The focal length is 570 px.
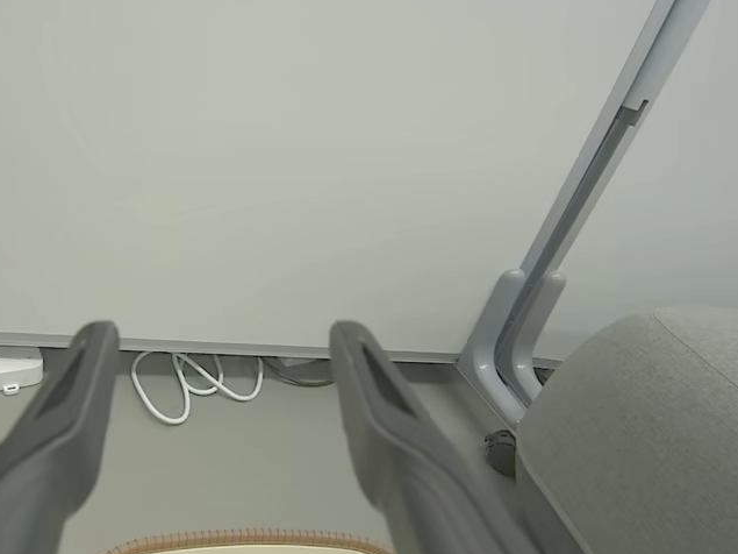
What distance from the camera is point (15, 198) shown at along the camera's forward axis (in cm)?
57.6

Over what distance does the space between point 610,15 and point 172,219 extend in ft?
1.88

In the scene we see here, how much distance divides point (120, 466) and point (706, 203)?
36.93 inches

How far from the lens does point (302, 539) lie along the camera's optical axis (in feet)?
1.52

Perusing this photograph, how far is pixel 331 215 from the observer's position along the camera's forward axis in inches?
29.35

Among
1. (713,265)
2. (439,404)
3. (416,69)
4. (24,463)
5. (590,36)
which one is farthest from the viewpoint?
(713,265)

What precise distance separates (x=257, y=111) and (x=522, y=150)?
36.1 cm

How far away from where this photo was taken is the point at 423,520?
0.07 meters

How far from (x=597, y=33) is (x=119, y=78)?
1.852 feet

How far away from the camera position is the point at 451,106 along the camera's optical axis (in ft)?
2.39

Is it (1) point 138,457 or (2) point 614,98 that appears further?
(2) point 614,98

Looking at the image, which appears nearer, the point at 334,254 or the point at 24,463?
the point at 24,463

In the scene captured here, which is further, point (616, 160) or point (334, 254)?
point (616, 160)

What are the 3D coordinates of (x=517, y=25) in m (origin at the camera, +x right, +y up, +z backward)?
(0.165, 0.287, -0.704)

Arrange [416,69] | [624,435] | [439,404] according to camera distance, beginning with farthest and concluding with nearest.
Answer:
[439,404] → [416,69] → [624,435]

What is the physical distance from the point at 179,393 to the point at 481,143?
0.53 metres

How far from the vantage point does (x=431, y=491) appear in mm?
71

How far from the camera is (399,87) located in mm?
689

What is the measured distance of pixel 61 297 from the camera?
658mm

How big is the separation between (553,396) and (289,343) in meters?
0.35

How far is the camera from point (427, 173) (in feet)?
2.52

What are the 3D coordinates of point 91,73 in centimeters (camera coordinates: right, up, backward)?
(-28.3, 21.2, -54.6)

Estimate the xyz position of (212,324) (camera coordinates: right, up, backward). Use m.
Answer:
(-0.217, -0.065, -0.767)
